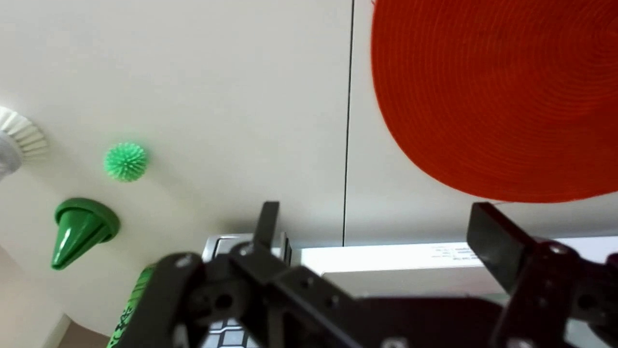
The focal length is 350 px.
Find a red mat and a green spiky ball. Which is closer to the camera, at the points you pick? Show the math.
Red mat: at (507, 97), depth ≈ 30.6 cm
Green spiky ball: at (126, 162), depth ≈ 34.1 cm
Depths: 30.6 < 34.1
Answer: red mat
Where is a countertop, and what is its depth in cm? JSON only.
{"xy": [241, 87], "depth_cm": 31.4}
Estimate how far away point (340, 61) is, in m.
0.295
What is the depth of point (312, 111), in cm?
32.7
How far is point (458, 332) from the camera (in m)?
0.083
